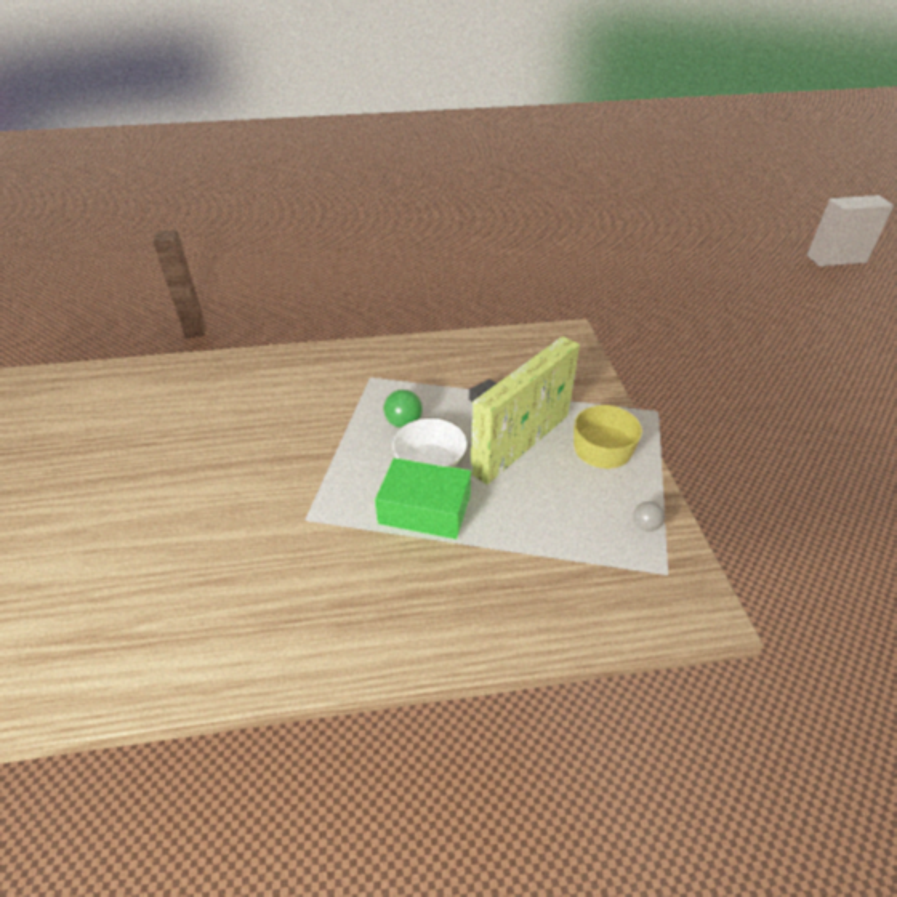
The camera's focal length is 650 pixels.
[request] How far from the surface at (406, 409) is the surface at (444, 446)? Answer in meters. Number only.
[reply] 0.084
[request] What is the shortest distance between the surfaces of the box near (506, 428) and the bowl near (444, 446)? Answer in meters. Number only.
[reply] 0.016
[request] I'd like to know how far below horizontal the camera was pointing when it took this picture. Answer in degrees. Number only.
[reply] 44
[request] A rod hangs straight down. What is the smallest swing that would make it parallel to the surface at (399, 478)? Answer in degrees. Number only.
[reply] 90
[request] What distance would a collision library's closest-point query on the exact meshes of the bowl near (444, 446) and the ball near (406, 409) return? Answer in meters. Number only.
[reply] 0.011
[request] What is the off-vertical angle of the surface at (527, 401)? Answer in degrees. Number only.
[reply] 0
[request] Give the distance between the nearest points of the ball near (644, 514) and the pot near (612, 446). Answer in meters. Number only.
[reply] 0.091
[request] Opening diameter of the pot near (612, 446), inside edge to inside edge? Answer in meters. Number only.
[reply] 0.099
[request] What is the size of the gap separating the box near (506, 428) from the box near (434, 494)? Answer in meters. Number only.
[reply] 0.033
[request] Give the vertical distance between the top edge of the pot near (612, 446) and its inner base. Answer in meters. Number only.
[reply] 0.038
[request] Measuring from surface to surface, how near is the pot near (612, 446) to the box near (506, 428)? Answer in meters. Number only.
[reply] 0.034
